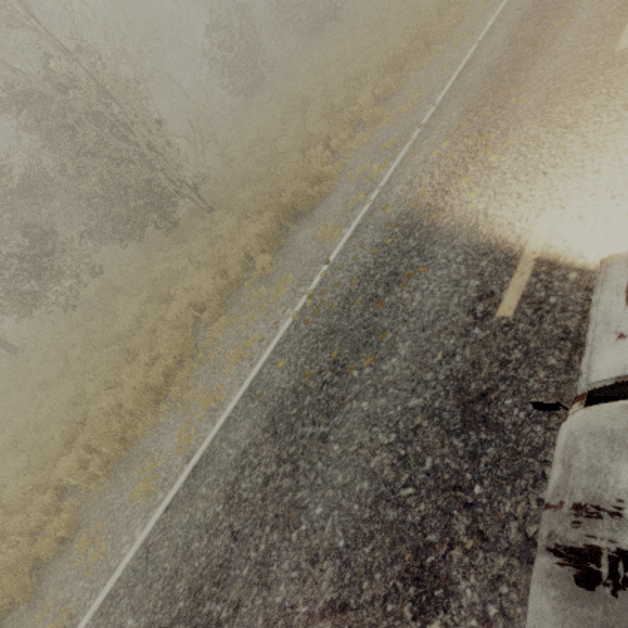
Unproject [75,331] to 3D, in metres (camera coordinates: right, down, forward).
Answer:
(-7.64, 0.57, 15.08)

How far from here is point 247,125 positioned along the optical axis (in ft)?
71.9

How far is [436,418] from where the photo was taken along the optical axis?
14.4 feet

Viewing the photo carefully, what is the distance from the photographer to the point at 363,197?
9361mm

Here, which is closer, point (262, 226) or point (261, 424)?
point (261, 424)

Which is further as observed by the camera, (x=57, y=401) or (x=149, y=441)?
(x=57, y=401)

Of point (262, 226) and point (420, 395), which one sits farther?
point (262, 226)

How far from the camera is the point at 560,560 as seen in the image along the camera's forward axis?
181 cm

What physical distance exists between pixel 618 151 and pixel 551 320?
2.51 metres

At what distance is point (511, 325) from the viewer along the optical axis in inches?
183

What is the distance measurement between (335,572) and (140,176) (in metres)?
13.6

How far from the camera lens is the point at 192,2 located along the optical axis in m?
29.2

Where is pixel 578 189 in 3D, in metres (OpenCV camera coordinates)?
(2.95, -1.38, 5.43)

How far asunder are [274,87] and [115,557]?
2244 centimetres

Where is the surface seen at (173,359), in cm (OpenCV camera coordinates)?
(-276, 90, 924)

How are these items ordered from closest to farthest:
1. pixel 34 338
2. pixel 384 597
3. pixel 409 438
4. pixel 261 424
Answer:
pixel 384 597 → pixel 409 438 → pixel 261 424 → pixel 34 338

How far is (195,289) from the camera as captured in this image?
37.0 feet

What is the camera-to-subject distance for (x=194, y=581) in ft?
15.9

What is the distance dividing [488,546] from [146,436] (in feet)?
20.8

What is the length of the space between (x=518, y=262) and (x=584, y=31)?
5.46 m

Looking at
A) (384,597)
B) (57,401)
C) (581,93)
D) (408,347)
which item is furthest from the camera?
(57,401)

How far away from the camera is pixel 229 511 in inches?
207

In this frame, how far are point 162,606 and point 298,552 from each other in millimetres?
1788
